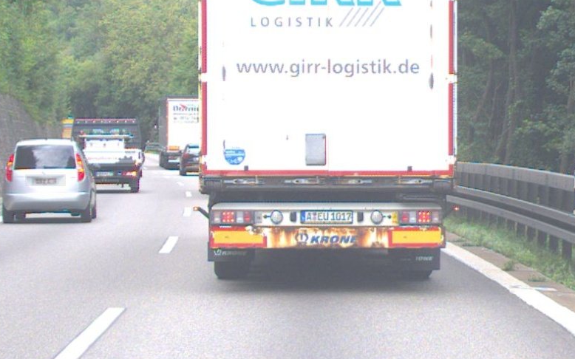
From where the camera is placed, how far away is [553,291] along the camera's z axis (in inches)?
1014

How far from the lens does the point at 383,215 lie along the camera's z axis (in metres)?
24.6

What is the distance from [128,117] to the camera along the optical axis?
76.8 meters

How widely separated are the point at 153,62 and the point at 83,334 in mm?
5175

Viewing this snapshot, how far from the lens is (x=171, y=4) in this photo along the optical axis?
24417mm

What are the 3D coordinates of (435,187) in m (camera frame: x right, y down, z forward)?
(1.42, 0.07, 24.33)

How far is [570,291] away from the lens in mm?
25930

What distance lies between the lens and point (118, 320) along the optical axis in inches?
834

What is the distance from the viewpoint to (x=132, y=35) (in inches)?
951

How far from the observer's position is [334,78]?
24267 mm

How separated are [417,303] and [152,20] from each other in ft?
12.0

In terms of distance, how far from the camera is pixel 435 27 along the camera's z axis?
24.3 metres

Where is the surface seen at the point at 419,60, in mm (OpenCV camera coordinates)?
(1263, -1130, 24247)

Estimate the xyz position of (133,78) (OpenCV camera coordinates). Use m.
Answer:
(-1.48, -0.97, 24.50)
